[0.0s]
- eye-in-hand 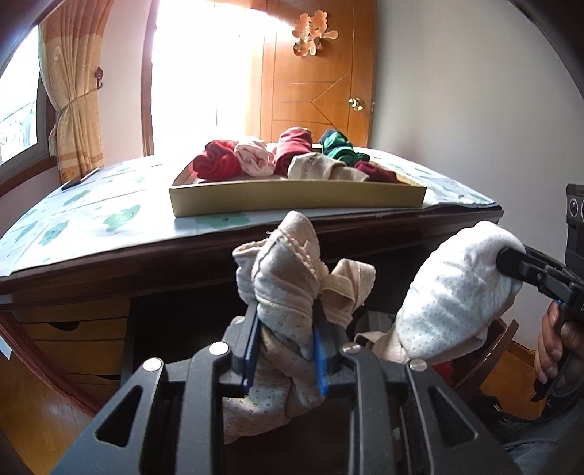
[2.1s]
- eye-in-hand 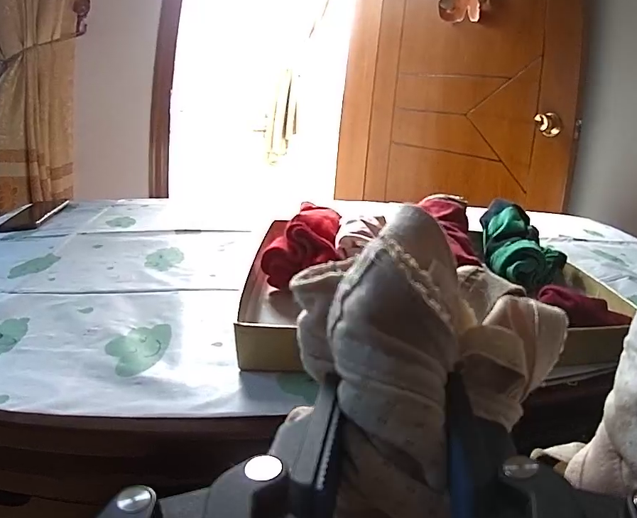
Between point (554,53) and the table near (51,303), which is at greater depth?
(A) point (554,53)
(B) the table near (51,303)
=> A
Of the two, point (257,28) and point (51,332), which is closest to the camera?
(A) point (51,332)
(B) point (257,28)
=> A
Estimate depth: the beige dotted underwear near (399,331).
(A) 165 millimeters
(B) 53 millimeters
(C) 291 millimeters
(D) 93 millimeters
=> D
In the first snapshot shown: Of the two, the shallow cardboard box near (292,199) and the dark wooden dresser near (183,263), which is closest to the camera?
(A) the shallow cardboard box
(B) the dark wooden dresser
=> B
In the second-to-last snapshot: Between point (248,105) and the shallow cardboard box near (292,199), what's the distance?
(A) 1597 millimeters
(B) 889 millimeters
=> A
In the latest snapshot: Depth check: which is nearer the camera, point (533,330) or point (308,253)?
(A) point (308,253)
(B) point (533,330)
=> B
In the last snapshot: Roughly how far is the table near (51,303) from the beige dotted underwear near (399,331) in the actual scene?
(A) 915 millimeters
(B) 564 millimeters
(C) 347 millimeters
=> C
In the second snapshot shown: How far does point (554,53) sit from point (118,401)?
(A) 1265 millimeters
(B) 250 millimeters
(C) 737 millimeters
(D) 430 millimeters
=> A
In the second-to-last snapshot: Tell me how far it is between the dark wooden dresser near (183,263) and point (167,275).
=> 19 millimeters
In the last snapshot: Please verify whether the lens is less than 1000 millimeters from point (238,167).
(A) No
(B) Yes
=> A
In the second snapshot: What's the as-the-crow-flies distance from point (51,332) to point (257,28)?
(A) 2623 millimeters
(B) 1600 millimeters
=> A
